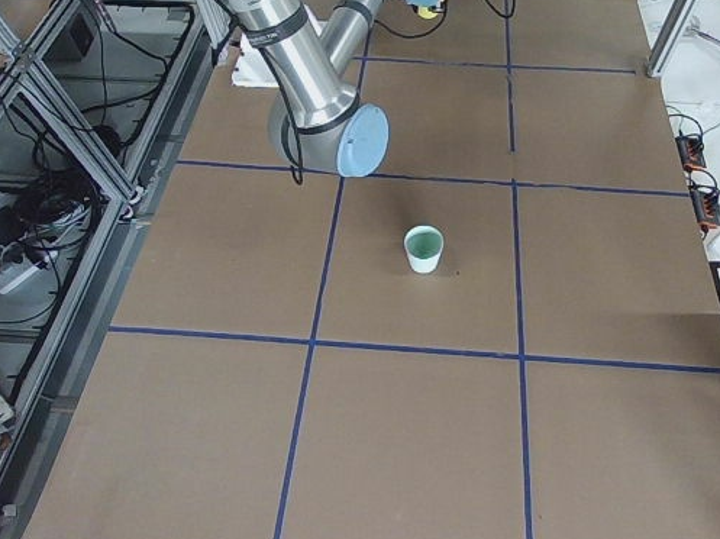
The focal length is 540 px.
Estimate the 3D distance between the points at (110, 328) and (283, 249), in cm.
35.3
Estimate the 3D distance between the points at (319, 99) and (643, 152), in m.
0.861
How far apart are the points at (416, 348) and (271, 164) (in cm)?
55.5
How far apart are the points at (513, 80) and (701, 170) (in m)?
0.534
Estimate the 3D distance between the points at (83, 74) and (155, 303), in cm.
188.9
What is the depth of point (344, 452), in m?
0.913
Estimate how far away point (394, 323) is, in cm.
104.3
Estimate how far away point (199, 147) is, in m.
1.297
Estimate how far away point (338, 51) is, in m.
0.995
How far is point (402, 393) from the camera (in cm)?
96.8
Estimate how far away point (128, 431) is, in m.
0.932
